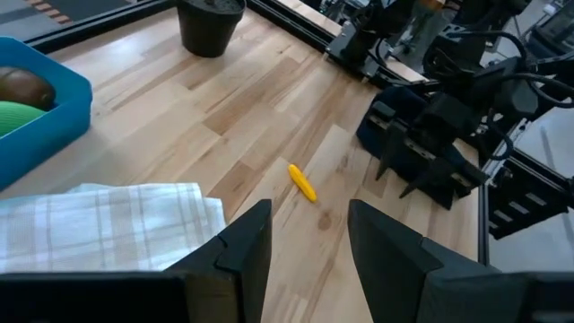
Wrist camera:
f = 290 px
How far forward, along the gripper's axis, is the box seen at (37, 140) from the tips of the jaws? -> 19.6 centimeters.
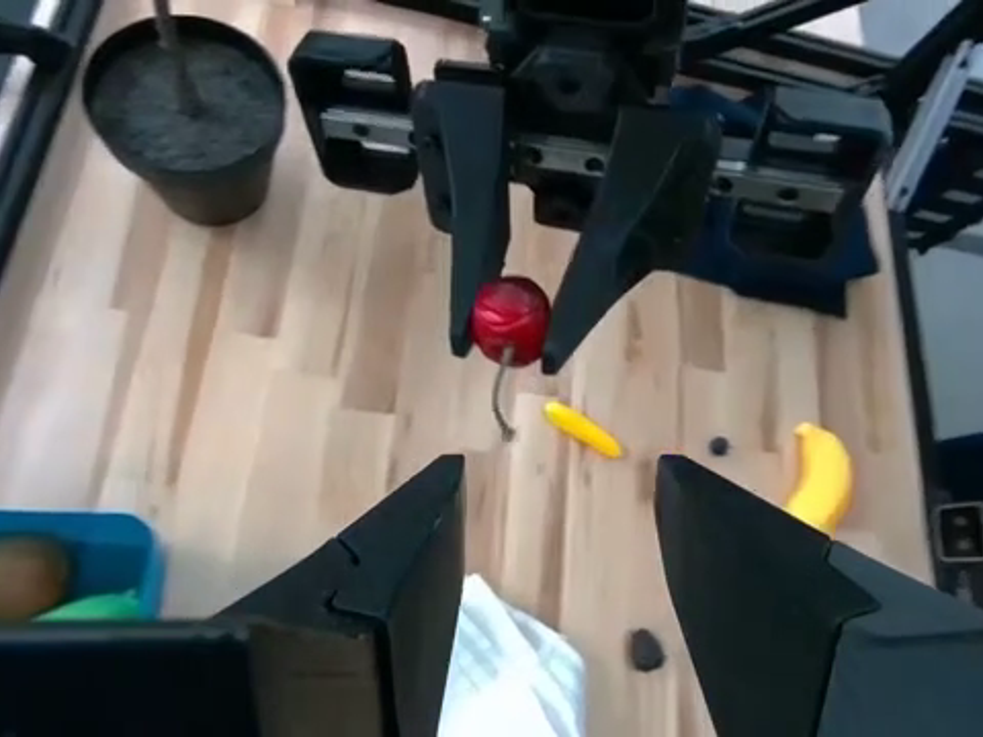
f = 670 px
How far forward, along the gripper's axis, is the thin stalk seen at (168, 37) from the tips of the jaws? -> 33.0 centimeters.
